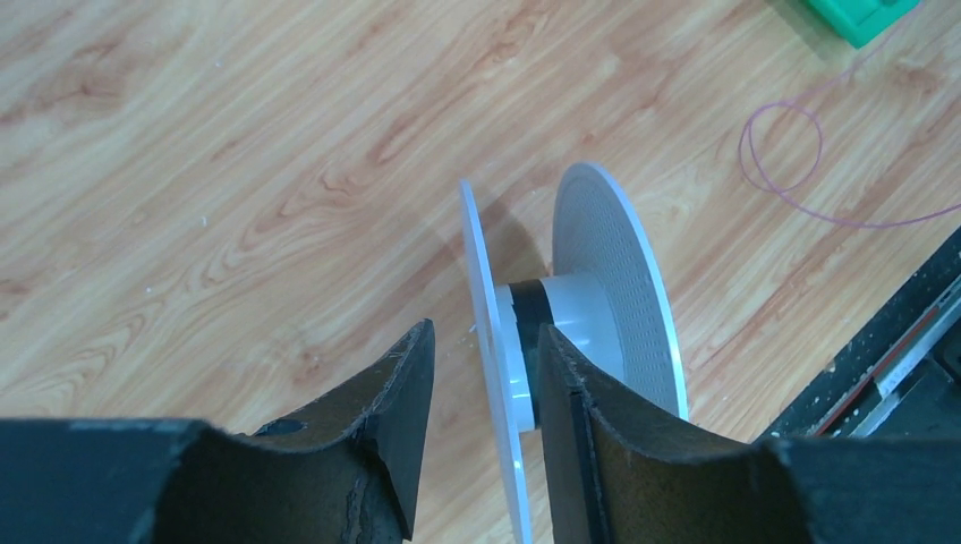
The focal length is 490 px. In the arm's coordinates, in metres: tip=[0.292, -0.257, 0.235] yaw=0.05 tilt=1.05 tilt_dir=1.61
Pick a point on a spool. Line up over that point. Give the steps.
Spool: at (602, 297)
Where the gripper would land: (477, 345)
Error right in the picture ≈ 0.058 m
Error up in the picture ≈ 0.021 m
Picture right, in the arm's axes = (cos(yaw), sin(yaw)) = (cos(0.05), sin(0.05)) = (0.999, 0.050)
Picture up, in the arm's axes = (-sin(yaw), cos(yaw)) = (-0.050, 0.999)
Move = error right × picture right + error up × picture up = 0.058 × (0.999, 0.050) + 0.021 × (-0.050, 0.999) = (0.057, 0.024) m
Goal = tip + move = (0.292, -0.257) + (0.057, 0.024) = (0.349, -0.233) m
Distance to move = √(0.057² + 0.024²) = 0.062 m
Lined up before the move (within 0.02 m)? 0.062 ≥ 0.02, so no
